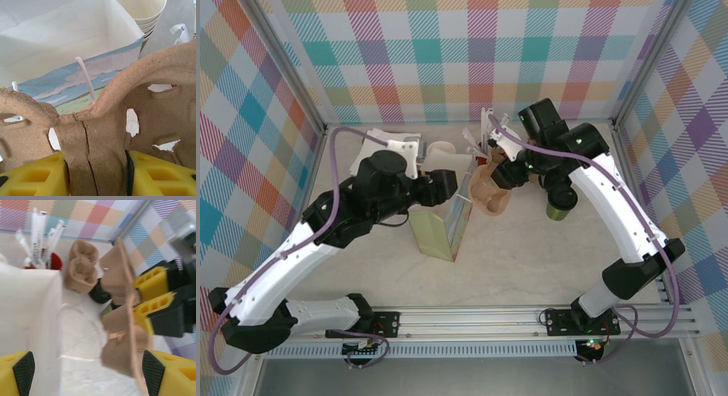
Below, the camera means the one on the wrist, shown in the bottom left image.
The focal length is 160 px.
Give me the range from the camera to the point at (162, 323). Answer in centimeters.
=> ~18.4 cm.
Ranking the white bag wall at (11, 322) and the point at (50, 338) by distance from the camera, which comes out farther?
=> The white bag wall at (11, 322).
I'm wondering how far the stirrers at (40, 236) is from the brown pulp cup carrier at (122, 322). Answer in centimeters.
=> ~38.5 cm.
Which one's further back, the stirrers at (40, 236) or the point at (121, 329)?
=> The stirrers at (40, 236).
More than 30 cm between the camera and the brown pulp cup carrier at (122, 322)?
=> No.
